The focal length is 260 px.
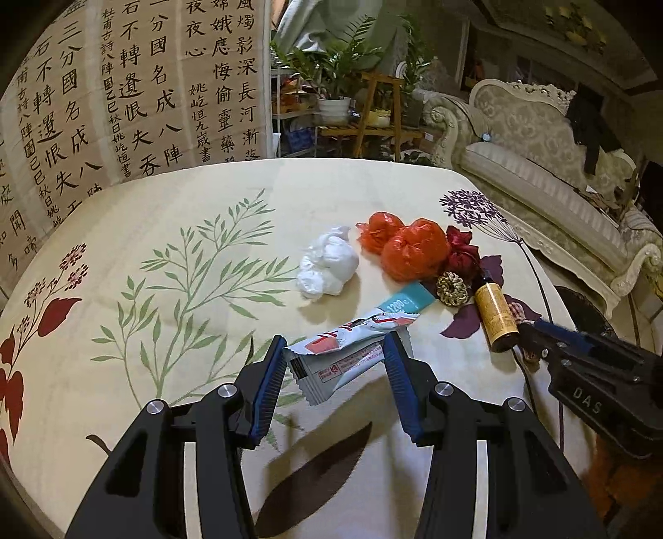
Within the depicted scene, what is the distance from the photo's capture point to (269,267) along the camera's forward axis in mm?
207

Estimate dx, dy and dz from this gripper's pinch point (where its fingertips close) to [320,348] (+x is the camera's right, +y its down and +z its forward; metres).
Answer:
(-0.006, -0.004, -0.021)

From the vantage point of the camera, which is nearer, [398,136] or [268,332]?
[268,332]

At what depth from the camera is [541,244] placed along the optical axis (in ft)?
3.819

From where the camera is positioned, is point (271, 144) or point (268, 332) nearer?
point (268, 332)

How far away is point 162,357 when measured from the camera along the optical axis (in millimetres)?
141

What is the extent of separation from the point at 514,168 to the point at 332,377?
61.85 inches

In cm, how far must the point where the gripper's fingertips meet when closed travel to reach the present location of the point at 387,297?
7.5

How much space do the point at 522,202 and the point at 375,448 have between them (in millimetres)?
1580

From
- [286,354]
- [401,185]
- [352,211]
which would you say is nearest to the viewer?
[286,354]

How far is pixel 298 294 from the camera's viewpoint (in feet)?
0.620

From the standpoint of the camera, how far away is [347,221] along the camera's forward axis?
0.258 meters

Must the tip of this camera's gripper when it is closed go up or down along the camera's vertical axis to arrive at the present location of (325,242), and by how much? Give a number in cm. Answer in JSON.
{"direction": "up", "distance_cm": 6.0}

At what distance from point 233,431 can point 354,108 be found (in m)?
1.317

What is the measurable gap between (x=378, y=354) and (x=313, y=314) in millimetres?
65

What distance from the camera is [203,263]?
8.13 inches

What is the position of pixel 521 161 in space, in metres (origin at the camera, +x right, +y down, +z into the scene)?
(1.127, -0.707, 1.108)

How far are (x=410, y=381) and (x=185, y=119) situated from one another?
0.951 metres

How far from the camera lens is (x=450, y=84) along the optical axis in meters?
2.673

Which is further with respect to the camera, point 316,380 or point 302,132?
point 302,132

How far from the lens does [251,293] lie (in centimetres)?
18.7

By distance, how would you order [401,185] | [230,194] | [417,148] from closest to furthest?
[230,194]
[401,185]
[417,148]

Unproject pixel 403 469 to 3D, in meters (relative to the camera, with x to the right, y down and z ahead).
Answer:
(0.038, 0.104, 0.107)

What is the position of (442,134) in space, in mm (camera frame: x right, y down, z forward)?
(683, -912, 1315)

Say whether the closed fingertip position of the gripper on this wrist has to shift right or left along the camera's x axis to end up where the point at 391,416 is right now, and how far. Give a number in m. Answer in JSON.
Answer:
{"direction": "right", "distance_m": 0.033}

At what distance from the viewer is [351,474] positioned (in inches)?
4.14

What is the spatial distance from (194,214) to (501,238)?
36.8cm
